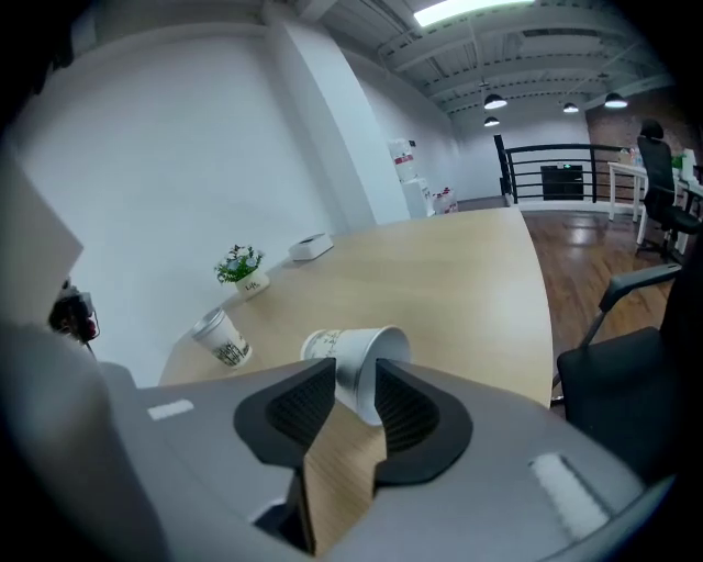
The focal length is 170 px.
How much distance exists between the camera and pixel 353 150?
2.995ft

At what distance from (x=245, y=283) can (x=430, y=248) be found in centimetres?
59.9

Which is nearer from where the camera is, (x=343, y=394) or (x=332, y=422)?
(x=343, y=394)

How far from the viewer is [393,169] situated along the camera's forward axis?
3.997 feet

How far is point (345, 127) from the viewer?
2.791 ft

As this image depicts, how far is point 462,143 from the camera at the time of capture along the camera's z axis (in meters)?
3.474

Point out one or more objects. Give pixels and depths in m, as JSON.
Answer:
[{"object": "upright cup", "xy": [221, 337], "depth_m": 0.217}]

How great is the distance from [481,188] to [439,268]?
583.0cm

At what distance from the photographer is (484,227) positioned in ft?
1.057

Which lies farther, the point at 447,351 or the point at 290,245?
the point at 290,245

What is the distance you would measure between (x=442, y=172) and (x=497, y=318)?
13.513ft

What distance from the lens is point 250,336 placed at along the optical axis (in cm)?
32.5

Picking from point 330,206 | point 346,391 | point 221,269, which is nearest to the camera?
point 346,391

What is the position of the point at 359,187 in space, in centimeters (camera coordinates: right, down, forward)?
(4.2, -60.6, 100.8)

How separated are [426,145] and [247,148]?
3331 millimetres

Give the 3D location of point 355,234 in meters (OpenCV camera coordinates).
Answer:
(0.009, -0.200, 0.723)

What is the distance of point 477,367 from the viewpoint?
0.392 ft

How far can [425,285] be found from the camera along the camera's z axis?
24.7cm
